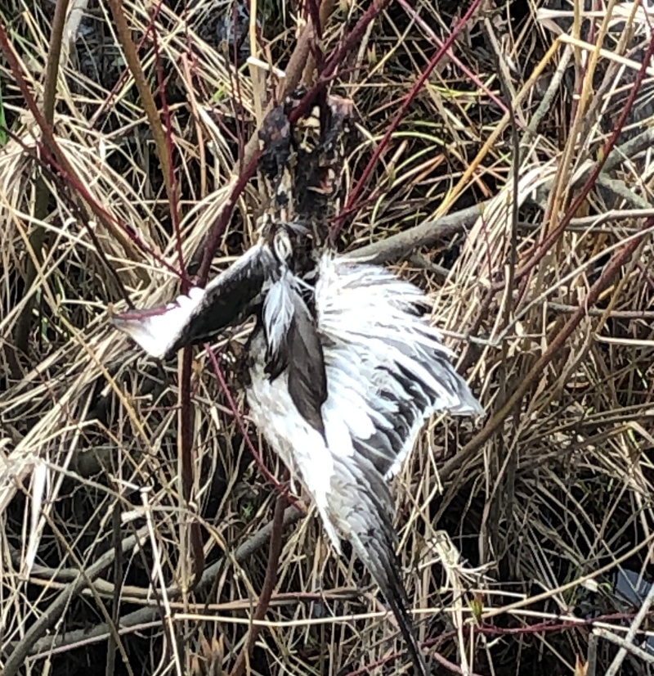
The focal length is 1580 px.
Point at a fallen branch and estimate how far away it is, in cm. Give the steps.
Position in the image: (140, 615)
Opposite edges: (2, 673), (299, 519)
Size in the image = √((299 - 2)² + (673 - 519)²) = 335 px
Real size ≈ 26.0 cm
Distance = focal length · real size / size in the image = 1580 · 26.0 / 335 = 122.6 cm
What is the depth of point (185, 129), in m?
1.344
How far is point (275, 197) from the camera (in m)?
0.786
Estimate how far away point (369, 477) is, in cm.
79.5
